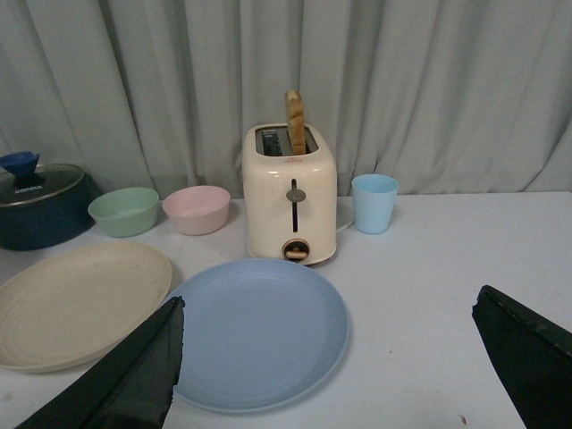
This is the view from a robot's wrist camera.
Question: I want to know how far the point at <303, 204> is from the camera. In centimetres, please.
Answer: approx. 47.2 centimetres

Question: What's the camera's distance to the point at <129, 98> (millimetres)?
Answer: approx. 619 millimetres

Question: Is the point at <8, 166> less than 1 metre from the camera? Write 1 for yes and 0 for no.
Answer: 1

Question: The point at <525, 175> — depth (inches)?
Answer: approx. 27.5 inches

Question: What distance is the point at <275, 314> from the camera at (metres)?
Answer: approx. 0.449 metres

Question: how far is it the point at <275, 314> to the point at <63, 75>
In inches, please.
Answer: approx. 20.1 inches

